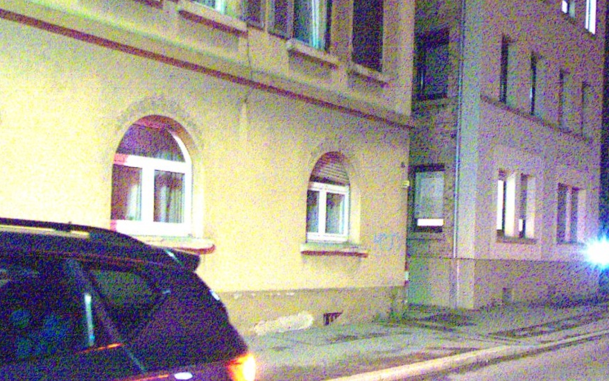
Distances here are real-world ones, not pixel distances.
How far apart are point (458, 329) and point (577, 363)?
2.64 metres

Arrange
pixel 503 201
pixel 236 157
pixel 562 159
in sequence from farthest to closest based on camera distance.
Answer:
1. pixel 562 159
2. pixel 503 201
3. pixel 236 157

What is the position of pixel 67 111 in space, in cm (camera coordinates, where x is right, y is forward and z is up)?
(-279, 791, 91)

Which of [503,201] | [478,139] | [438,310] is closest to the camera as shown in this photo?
[438,310]

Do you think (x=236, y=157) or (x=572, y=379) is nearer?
(x=572, y=379)

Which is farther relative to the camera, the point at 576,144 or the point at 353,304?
the point at 576,144

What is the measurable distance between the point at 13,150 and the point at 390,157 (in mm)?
7930

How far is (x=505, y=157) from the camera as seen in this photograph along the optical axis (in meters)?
17.7

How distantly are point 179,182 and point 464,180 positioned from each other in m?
8.65

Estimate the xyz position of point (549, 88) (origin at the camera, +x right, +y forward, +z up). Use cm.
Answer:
(644, 1988, 257)

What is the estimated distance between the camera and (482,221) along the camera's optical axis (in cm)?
1663

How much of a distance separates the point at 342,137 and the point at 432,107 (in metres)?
5.59

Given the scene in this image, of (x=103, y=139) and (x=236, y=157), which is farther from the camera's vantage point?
(x=236, y=157)

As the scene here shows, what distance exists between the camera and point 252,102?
10.5 m

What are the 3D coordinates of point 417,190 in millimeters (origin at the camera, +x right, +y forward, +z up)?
(2731, 17682, -32)

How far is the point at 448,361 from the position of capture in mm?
9079

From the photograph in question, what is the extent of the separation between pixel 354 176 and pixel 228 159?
3.42m

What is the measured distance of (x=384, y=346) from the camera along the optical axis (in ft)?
31.9

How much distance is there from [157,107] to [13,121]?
6.97 ft

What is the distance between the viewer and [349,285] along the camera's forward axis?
40.8 ft

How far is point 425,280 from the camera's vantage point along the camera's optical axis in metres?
17.1

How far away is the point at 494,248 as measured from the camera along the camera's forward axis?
17227mm

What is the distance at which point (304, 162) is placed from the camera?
11490 mm
